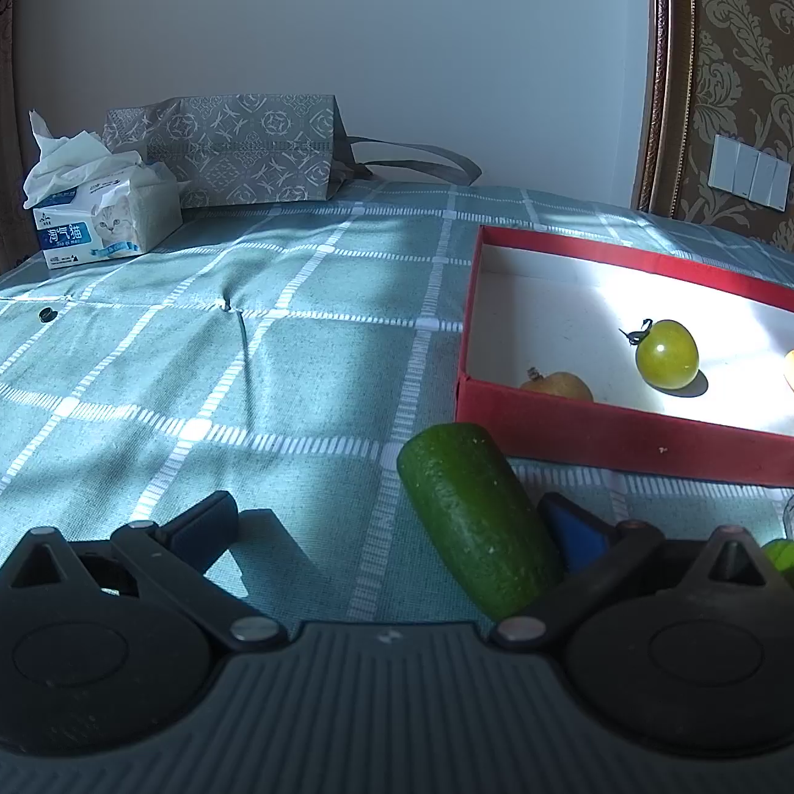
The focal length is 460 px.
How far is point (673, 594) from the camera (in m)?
0.06
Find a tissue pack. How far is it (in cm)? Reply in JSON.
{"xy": [123, 213], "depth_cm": 33.3}
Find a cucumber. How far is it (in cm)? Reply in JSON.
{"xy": [486, 530], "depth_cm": 11.7}
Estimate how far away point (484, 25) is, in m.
0.51
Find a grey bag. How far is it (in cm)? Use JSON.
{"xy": [238, 147], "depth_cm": 42.3}
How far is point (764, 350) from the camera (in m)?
0.24
